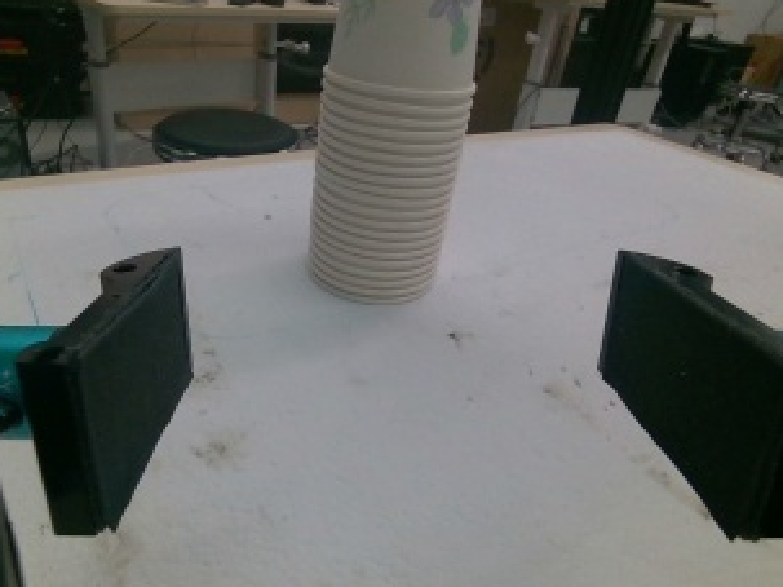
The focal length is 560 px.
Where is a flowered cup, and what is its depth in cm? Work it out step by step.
Pixel: (409, 9)
Endpoints: (339, 15), (475, 31)
Span in the image = √((475 - 339)² + (31 - 15)²) = 137 px
Real span ≈ 5.9 cm
Depth = focal length × real span / span in the image = 560 × 5.9 / 137 = 24.1 cm
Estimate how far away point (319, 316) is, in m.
0.275
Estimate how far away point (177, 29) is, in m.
1.864
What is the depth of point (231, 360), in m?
0.241
